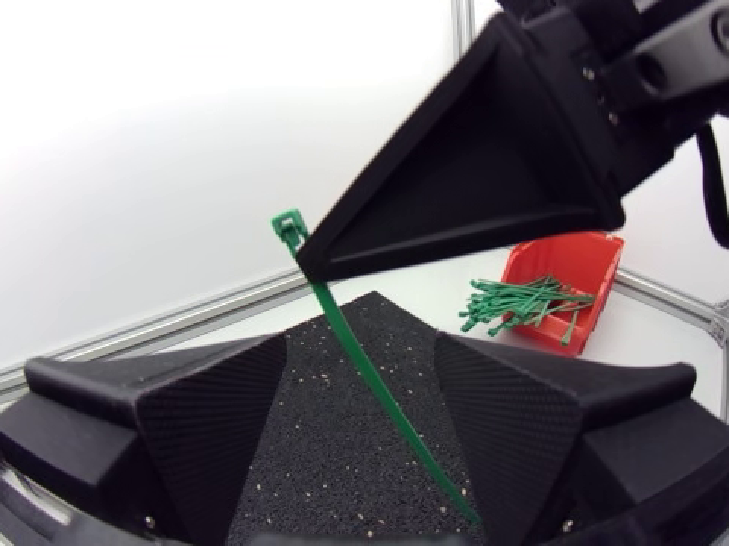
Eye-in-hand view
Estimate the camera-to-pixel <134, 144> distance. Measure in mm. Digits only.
367

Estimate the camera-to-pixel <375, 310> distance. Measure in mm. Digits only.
522

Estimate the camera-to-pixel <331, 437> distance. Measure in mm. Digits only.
322

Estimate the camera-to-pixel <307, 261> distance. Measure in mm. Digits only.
96

